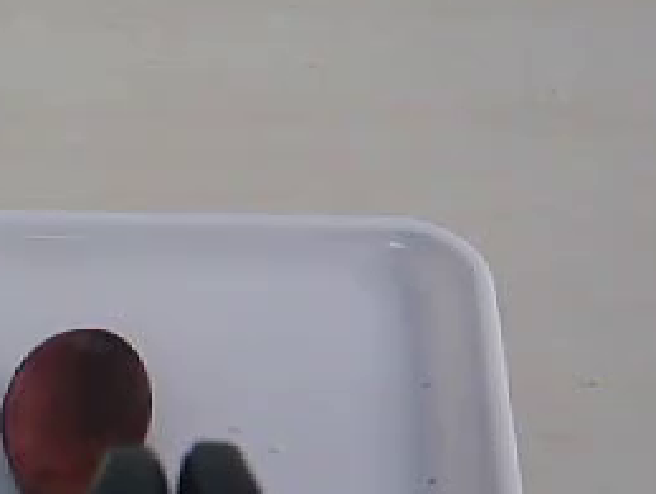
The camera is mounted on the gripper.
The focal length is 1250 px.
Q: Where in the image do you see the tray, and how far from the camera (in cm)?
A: (388, 381), 37.0 cm
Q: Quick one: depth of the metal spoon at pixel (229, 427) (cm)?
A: I don't see a metal spoon.
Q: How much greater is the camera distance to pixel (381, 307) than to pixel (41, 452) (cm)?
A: 7.0 cm
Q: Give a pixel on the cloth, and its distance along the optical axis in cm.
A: The camera can't see the cloth from here.
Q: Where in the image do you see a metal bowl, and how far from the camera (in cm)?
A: I'd need a view that shows the metal bowl, and this one doesn't.
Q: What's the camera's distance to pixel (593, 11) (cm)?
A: 54.7 cm
